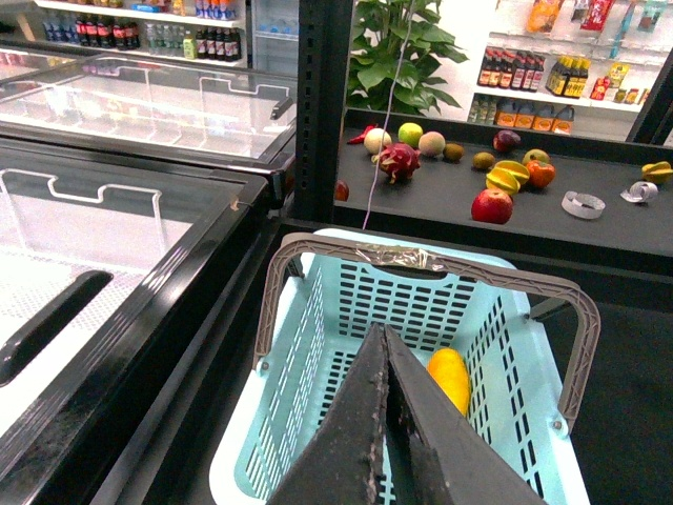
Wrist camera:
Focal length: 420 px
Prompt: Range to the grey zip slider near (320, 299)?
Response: No grey zip slider in this image.

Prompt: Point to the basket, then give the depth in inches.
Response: (228, 440), 13.5 inches

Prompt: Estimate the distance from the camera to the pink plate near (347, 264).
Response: Pink plate not found.

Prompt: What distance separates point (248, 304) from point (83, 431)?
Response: 14.0 inches.

